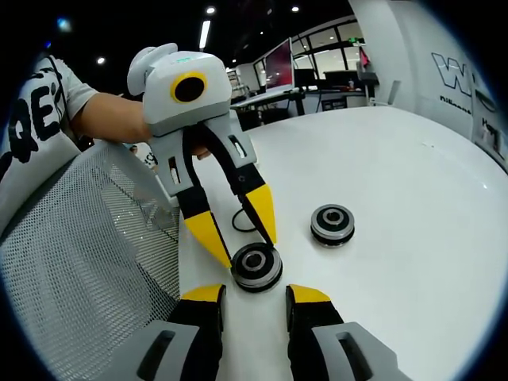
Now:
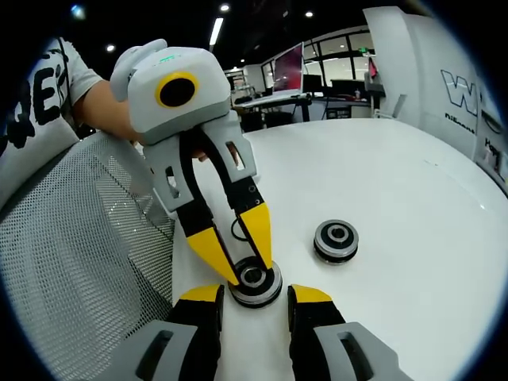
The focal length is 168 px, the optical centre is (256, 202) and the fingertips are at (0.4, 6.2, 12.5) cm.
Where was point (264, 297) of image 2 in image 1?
[264, 280]
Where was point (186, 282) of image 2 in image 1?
[192, 277]
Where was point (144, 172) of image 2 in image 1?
[147, 179]
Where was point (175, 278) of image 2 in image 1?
[181, 277]
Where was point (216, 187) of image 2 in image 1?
[218, 185]
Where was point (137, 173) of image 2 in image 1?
[140, 180]
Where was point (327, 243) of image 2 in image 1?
[323, 226]
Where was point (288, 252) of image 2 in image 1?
[287, 237]
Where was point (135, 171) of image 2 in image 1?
[138, 178]
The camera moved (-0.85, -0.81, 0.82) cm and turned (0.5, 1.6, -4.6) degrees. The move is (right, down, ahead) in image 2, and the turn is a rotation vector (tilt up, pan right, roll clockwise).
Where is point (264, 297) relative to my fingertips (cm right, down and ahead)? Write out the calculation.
Same point in image 1: (264, 280)
Lens distortion: too large to triangulate
Depth: about 10.6 cm
Right of the camera: about 0.6 cm
Down from the camera: about 6.8 cm
Offset = (right, down, depth) - fingertips = (0.6, 6.8, 10.6) - (0.4, 6.2, 12.5) = (0.2, 0.6, -1.9) cm
Between the fingers? yes
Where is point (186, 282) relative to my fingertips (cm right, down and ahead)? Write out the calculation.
Same point in image 1: (192, 277)
Lens distortion: too large to triangulate
Depth: about 14.0 cm
Right of the camera: about -6.8 cm
Down from the camera: about 7.7 cm
Offset = (right, down, depth) - fingertips = (-6.8, 7.7, 14.0) - (0.4, 6.2, 12.5) = (-7.2, 1.5, 1.5) cm
Between the fingers? no
